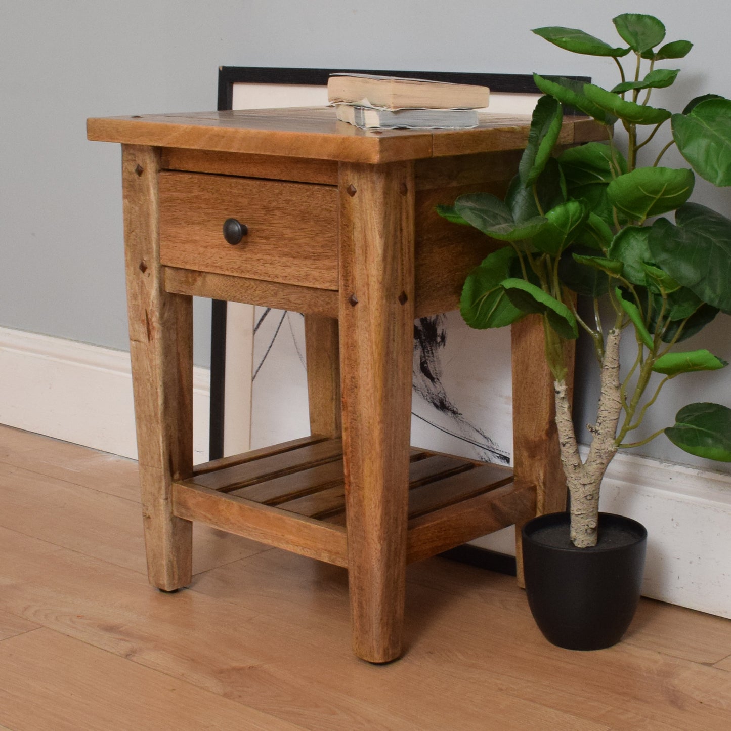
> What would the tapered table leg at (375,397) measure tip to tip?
0.5m
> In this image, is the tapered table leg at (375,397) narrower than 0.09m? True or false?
true
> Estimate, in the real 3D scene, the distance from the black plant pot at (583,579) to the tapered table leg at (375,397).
0.3m
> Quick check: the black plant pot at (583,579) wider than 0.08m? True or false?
true
